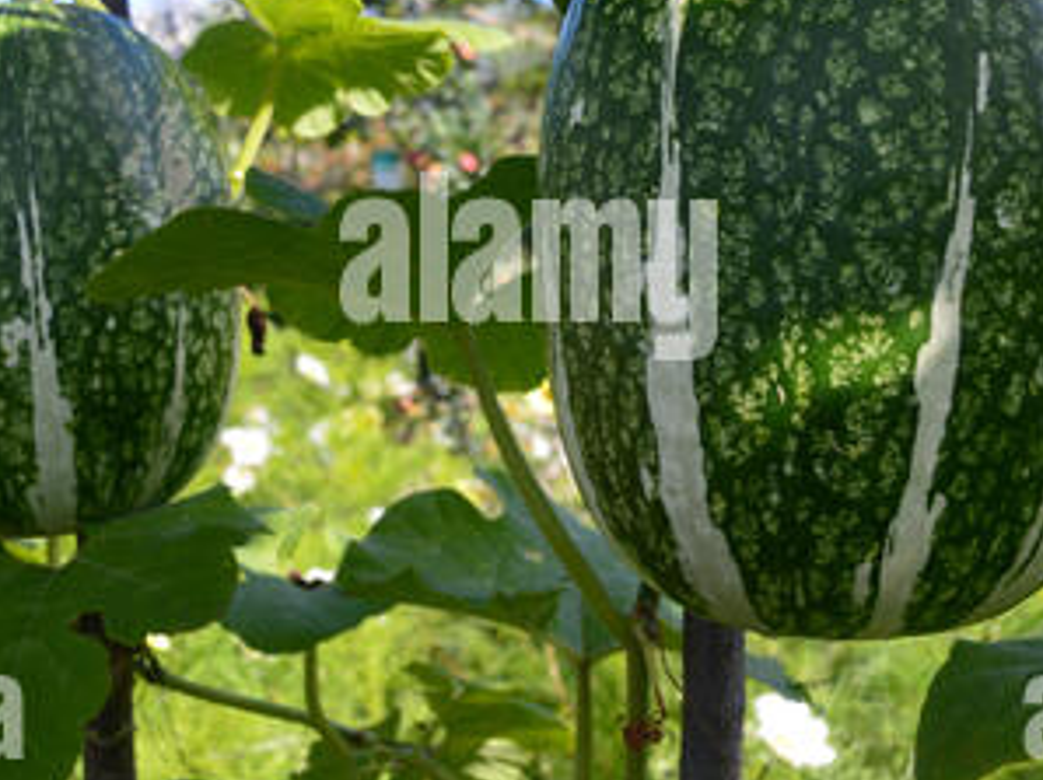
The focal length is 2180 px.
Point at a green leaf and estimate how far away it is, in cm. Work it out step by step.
Position in the image: (323, 271)
Edges: (99, 271), (530, 295)
Size in pixels = √((530 − 99)² + (295 − 271)²) = 432 px
Actual size ≈ 14.4 cm
Depth = focal length × actual size ÷ size in pixels = 2180 × 14.4 ÷ 432 = 72.7 cm
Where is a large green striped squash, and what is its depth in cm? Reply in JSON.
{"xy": [859, 232], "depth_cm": 61.2}
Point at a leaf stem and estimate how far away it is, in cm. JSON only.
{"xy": [565, 554], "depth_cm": 72.5}
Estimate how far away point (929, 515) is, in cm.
63.7
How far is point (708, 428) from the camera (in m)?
0.637
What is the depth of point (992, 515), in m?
0.643
